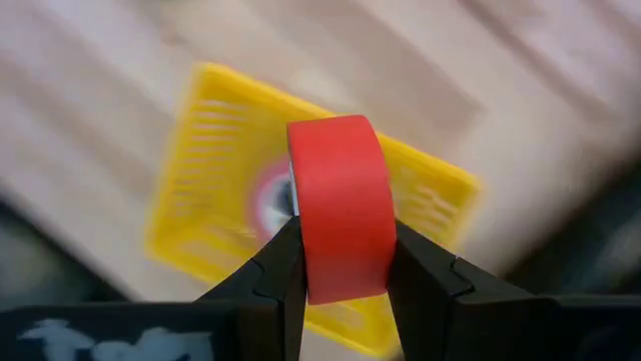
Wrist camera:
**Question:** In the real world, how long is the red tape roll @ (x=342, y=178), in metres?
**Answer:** about 0.053 metres

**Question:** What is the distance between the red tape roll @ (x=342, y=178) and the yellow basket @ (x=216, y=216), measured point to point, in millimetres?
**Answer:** about 171 millimetres

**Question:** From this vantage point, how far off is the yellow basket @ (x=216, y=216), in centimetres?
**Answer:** about 23.3 centimetres

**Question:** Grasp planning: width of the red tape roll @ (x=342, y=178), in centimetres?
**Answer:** about 2.4 centimetres

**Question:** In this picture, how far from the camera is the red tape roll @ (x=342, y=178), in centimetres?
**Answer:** about 8.4 centimetres

